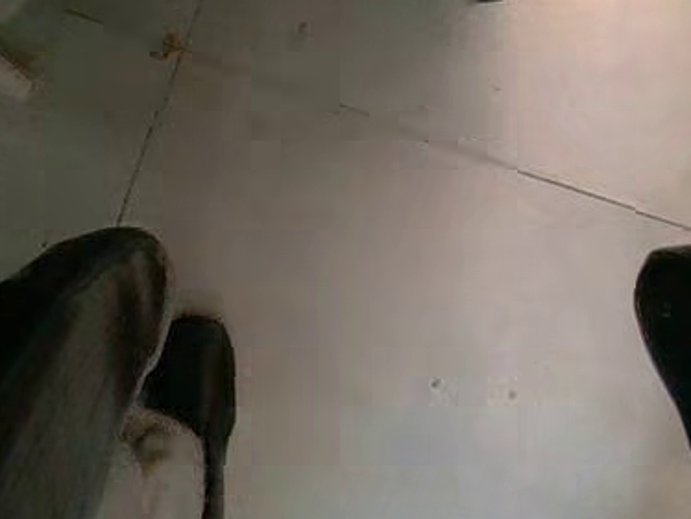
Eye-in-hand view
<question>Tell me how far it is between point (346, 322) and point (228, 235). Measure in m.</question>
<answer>approx 0.129 m</answer>
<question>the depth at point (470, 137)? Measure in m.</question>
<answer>0.672 m.</answer>
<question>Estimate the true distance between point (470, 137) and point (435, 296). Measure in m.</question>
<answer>Around 0.147 m.</answer>
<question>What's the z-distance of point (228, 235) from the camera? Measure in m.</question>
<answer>0.654 m from the camera.</answer>
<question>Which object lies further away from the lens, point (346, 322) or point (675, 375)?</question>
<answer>I'd go with point (346, 322).</answer>
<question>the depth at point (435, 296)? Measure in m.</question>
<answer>About 0.673 m.</answer>
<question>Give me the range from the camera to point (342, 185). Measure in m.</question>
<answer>I'd estimate 0.662 m.</answer>
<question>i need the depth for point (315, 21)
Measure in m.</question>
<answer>0.653 m or so.</answer>
